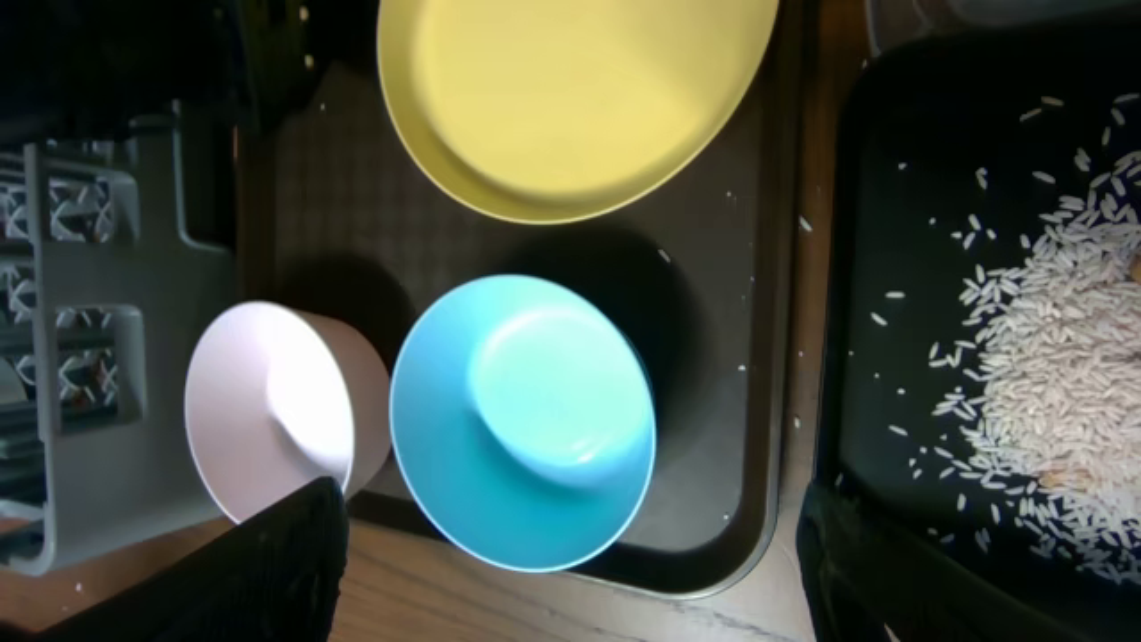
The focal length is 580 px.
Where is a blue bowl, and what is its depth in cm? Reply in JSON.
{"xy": [521, 411], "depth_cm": 28.1}
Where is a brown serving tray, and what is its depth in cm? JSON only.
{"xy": [362, 243], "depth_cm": 31.7}
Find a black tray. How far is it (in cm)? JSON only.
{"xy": [940, 98], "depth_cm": 21.2}
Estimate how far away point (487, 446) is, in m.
0.282
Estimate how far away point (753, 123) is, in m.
0.237
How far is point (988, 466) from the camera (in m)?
0.212
